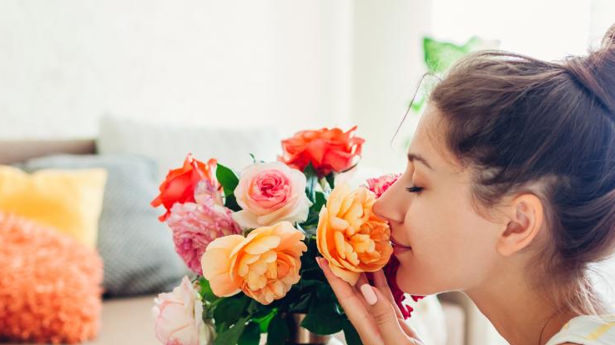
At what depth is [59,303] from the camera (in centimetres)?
196

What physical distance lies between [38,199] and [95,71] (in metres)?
0.90

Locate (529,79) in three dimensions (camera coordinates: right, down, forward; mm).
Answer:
(265, -111, 1032)

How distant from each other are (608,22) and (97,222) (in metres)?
1.61

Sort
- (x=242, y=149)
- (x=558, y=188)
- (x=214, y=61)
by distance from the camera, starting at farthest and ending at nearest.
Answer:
(x=214, y=61) → (x=242, y=149) → (x=558, y=188)

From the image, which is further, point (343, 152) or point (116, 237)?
point (116, 237)

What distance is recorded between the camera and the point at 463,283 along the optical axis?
42.8 inches

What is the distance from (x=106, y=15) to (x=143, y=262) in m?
1.05

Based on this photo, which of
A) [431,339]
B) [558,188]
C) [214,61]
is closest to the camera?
[558,188]

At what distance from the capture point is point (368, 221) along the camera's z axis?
41.4 inches

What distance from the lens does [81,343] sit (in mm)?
1990

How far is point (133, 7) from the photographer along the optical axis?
3.18 metres

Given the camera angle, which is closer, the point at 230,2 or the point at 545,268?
the point at 545,268

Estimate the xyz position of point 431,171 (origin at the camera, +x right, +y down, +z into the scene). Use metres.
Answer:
(0.15, 0.00, 1.08)

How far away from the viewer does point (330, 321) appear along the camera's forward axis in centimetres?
112

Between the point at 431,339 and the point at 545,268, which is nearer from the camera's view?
the point at 545,268

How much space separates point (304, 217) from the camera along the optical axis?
111 centimetres

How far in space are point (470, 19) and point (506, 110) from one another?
9.36 ft

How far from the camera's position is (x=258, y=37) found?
12.3 ft

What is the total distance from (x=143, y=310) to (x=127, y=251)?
19 cm

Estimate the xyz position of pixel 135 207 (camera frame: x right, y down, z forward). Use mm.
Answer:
(-483, 101, 2466)

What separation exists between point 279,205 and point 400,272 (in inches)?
7.4

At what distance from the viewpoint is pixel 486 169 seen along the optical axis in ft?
3.38
